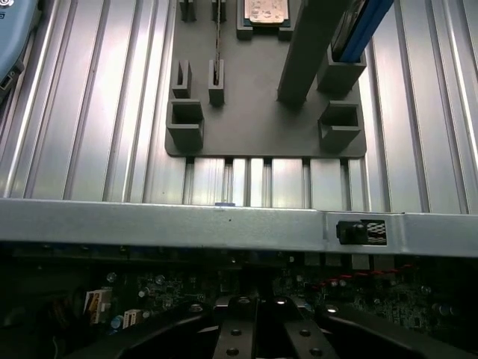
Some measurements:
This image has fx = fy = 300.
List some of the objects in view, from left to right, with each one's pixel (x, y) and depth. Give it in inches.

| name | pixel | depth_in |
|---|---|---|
| open metal computer chassis | [84, 158] | 12.0 |
| CPU processor | [257, 13] | 13.1 |
| blue plastic device | [374, 11] | 9.2 |

